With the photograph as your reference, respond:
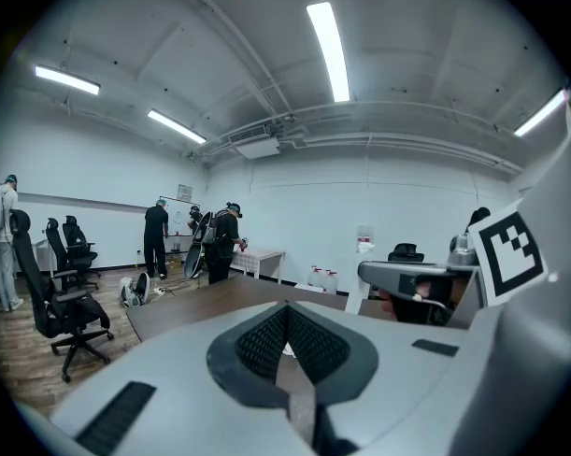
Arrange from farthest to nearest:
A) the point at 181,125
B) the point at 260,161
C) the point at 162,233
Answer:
the point at 260,161 > the point at 162,233 > the point at 181,125

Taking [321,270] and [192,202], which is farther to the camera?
[192,202]

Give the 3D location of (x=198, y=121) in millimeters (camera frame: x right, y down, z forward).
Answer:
(-1977, -2423, 2480)

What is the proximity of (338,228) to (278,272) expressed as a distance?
5.563 ft

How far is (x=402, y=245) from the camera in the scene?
1.590 m

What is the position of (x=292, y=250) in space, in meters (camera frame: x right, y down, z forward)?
(0.143, 0.507, 3.079)

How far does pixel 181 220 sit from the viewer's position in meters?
3.568

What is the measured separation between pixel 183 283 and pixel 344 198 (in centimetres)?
380.3

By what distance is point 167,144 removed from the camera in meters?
2.774

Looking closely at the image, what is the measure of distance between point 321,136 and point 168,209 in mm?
4077

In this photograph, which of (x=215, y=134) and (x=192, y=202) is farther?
(x=192, y=202)

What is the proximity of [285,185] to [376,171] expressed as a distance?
195.7cm

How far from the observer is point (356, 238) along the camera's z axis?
2.487 meters

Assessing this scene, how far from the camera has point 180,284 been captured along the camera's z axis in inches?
97.07

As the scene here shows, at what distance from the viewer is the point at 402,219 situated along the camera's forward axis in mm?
2196

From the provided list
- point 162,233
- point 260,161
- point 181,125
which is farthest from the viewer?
point 260,161

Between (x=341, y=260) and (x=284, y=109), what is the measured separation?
3.307 m

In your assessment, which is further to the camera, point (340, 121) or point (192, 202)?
point (192, 202)

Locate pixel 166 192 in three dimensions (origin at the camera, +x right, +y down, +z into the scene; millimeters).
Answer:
(-3313, -991, 3220)

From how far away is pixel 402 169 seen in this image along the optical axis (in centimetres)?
218.9

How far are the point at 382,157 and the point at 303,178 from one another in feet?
5.687

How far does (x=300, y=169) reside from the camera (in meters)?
3.054

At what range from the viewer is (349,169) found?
8.568 feet
